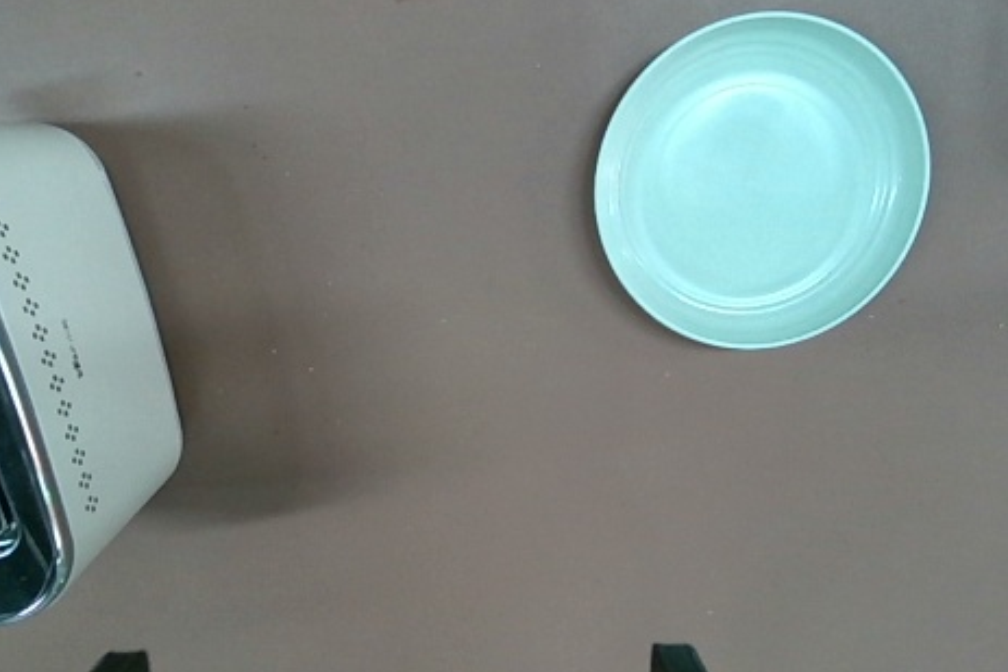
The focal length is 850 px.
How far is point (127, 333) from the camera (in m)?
0.50
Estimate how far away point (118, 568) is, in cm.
61.0
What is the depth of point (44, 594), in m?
0.41
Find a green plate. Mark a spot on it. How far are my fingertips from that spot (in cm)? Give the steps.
Where the fingertips would meet: at (406, 667), depth: about 16.4 cm
Green plate: at (765, 177), depth: about 51.7 cm
Ahead = object depth - fingertip depth = 51.7 - 16.4 = 35.3 cm
Right of the fingertips: about 19.8 cm
Down from the fingertips: about -16.8 cm
Total distance = sqrt(ahead^2 + right^2 + down^2) = sqrt(35.3^2 + 19.8^2 + (-16.8)^2) = 43.8 cm
